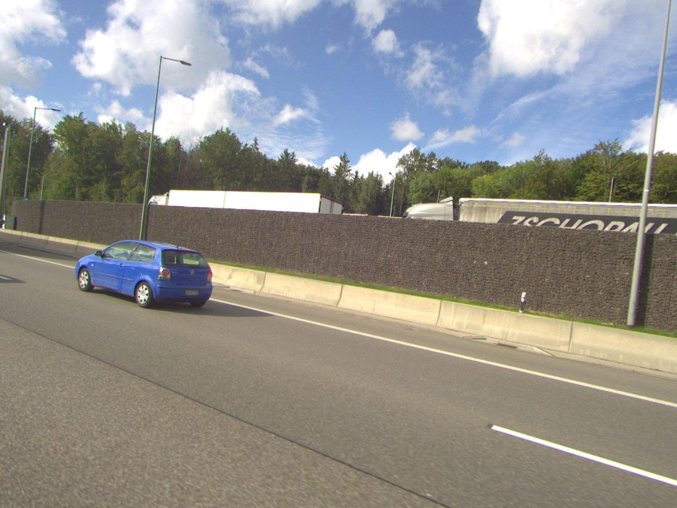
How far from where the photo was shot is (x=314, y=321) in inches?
416

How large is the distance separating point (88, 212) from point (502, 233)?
2857 centimetres

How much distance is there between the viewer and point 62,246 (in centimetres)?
2457

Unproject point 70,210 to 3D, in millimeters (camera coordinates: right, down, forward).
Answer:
(-20328, -3192, 31923)

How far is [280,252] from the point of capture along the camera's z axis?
2084 cm

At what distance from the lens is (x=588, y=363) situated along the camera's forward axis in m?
9.64

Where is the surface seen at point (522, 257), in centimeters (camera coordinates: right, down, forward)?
(660, 11, 1488)

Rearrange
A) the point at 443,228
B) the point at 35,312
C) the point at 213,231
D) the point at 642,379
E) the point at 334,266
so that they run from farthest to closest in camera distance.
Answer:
the point at 213,231 → the point at 334,266 → the point at 443,228 → the point at 642,379 → the point at 35,312

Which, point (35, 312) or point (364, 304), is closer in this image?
point (35, 312)

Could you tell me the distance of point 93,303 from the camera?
29.1 feet

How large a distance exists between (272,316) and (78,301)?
4.25 m

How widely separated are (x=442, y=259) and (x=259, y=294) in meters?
7.20

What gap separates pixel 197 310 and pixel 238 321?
4.62 ft

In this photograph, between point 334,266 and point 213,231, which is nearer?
point 334,266

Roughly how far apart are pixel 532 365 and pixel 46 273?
14.3m

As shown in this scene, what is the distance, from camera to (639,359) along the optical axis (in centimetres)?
979

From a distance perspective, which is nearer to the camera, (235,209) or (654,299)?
(654,299)

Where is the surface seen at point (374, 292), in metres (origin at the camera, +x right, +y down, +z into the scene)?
(1.18, 1.24, 13.75)

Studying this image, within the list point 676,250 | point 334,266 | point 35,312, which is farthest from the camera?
point 334,266

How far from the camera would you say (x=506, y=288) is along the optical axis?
1511 centimetres

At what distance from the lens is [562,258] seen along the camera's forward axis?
559 inches

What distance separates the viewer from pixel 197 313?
372 inches

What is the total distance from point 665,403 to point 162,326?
855cm
